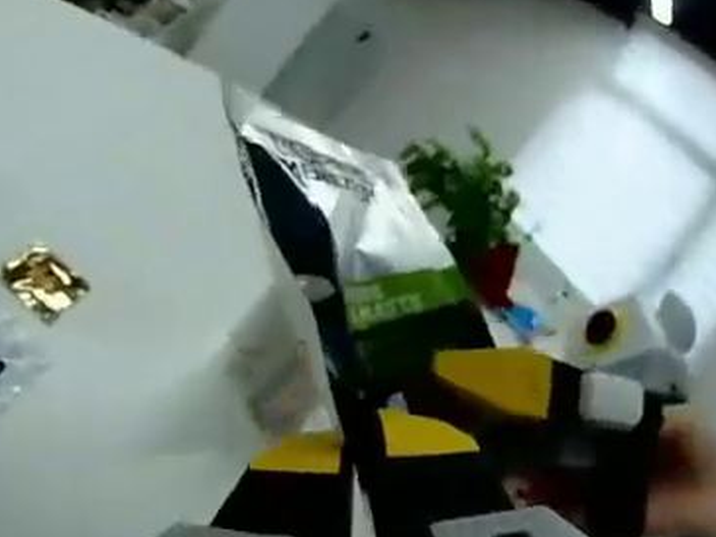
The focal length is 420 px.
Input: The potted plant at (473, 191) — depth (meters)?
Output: 1.044
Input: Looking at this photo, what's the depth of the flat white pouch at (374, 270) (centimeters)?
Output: 14.5
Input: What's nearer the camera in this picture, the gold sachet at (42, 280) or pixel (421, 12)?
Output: gold sachet at (42, 280)
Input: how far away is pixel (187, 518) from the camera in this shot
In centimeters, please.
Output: 22.1
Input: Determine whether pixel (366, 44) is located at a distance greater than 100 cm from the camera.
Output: Yes
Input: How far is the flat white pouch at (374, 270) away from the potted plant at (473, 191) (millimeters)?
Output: 967
